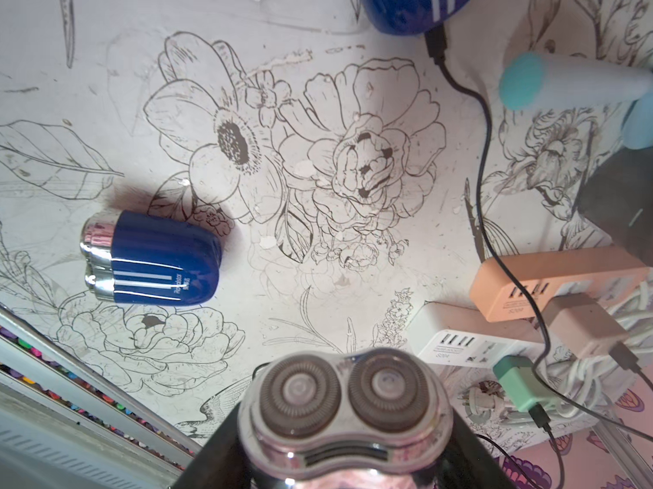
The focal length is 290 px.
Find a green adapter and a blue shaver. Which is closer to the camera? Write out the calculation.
Green adapter: pixel (528, 394), depth ≈ 28.5 cm
Blue shaver: pixel (152, 258), depth ≈ 16.1 cm
Comparison: 16.1 < 28.5
Closer: blue shaver
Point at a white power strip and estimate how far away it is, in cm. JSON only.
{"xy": [450, 334], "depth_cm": 26.9}
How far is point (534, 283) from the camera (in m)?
0.25
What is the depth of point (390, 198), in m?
0.21
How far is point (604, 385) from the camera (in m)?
0.53
